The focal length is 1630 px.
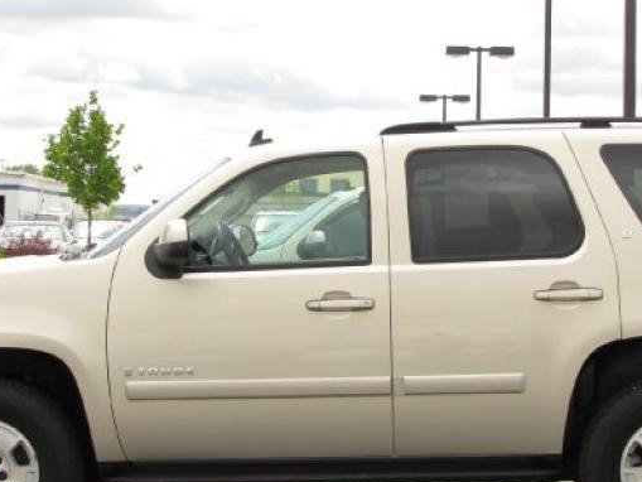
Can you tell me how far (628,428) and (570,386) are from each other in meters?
0.31

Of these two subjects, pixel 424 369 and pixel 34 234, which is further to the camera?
pixel 34 234

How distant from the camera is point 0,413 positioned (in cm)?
729

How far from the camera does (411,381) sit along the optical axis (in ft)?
23.7

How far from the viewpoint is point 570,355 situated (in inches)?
285

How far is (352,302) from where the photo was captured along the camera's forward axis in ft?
23.7

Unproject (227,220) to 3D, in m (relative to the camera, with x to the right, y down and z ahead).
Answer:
(-0.43, -0.10, 7.52)

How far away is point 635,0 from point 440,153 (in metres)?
14.2

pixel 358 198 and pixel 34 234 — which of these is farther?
pixel 34 234

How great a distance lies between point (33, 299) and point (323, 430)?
4.68 feet

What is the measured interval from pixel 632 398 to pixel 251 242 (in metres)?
1.85

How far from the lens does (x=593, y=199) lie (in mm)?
7423

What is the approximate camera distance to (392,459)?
7345mm

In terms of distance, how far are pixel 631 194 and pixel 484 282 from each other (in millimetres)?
825

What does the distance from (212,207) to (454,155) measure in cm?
115

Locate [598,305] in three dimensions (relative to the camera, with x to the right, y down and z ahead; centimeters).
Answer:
(124, 29, 726)

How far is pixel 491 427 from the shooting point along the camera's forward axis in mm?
7244

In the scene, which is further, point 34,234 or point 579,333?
point 34,234

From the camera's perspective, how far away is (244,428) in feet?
23.7

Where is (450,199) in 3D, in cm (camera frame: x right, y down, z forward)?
(60, -19, 747)

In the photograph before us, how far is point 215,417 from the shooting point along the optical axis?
7.22 meters
